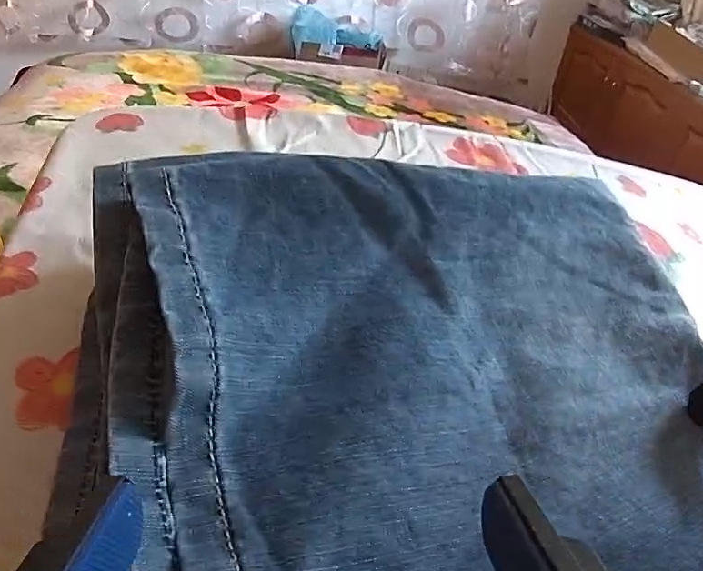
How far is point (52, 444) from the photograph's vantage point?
16.8 centimetres

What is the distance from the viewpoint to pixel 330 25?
1.851 metres

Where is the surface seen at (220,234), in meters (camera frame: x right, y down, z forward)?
(-0.043, -0.017, 0.182)

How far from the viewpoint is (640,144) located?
172.7 centimetres

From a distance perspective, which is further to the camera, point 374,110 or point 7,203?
point 374,110

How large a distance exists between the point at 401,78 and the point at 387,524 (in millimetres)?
1480

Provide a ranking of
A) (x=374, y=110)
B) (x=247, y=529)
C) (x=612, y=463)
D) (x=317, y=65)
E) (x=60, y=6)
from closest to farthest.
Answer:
1. (x=247, y=529)
2. (x=612, y=463)
3. (x=374, y=110)
4. (x=317, y=65)
5. (x=60, y=6)

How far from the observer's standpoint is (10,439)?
16.4 cm

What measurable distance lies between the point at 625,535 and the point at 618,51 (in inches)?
82.77

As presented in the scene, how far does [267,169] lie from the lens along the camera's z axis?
21.0 cm

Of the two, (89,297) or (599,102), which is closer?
(89,297)

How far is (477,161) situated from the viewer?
411 millimetres

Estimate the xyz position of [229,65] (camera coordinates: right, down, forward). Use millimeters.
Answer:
(-284, -540, 1274)

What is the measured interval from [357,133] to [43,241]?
9.30 inches

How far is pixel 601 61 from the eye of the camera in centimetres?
188.5

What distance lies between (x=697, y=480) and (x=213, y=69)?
1.291 m

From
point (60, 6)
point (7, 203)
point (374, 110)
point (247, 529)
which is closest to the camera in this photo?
point (247, 529)

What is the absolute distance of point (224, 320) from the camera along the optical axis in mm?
159

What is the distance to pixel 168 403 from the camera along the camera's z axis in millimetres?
139

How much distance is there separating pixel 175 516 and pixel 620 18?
7.410ft

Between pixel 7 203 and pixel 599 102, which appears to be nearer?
pixel 7 203

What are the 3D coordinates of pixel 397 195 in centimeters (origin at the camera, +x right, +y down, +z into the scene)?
(1.8, -3.5, 21.8)

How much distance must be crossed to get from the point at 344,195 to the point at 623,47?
2072 mm
